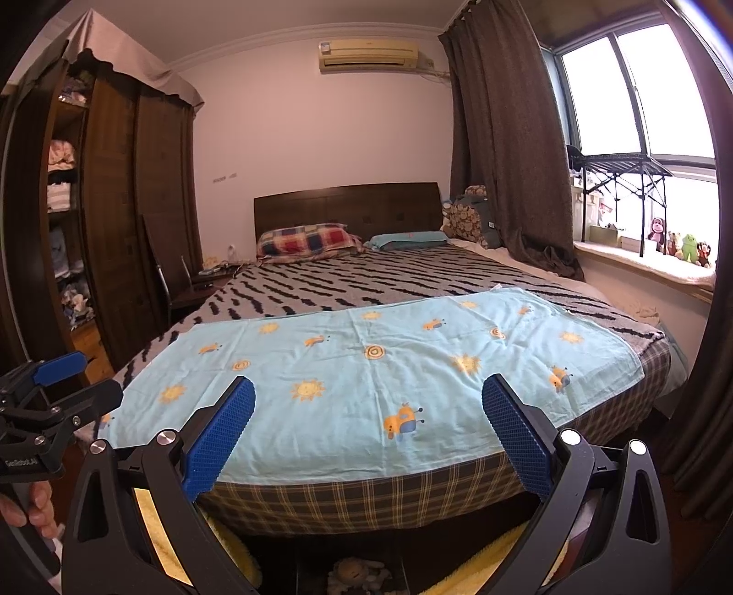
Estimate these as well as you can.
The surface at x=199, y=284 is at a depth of 1712 millimeters.
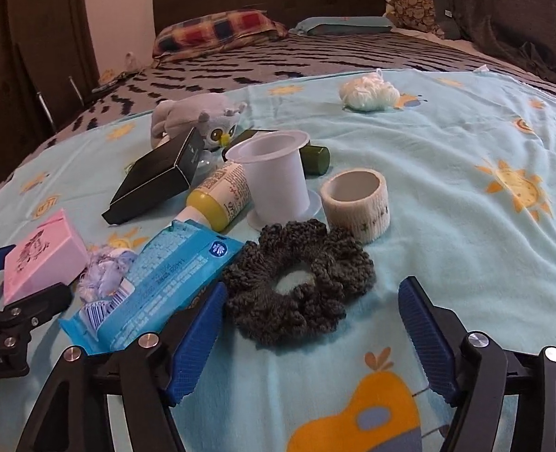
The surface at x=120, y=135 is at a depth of 406 millimeters.
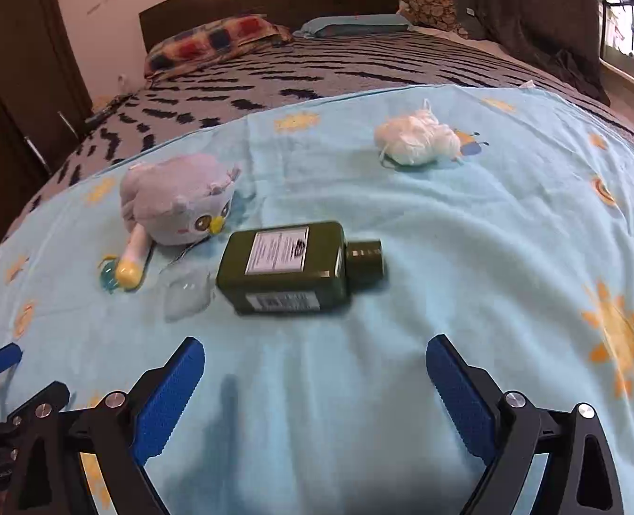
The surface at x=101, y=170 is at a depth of 389 millimeters.
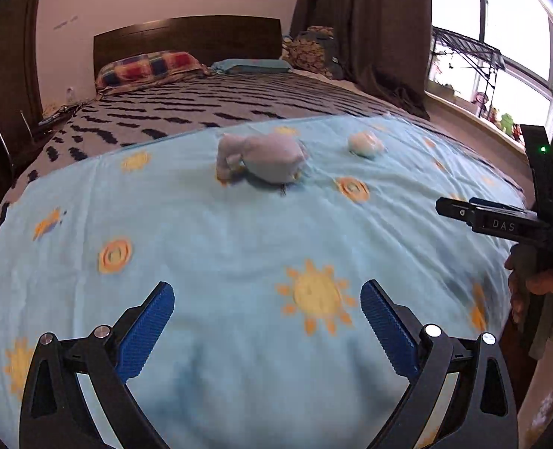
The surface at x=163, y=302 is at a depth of 95 millimeters.
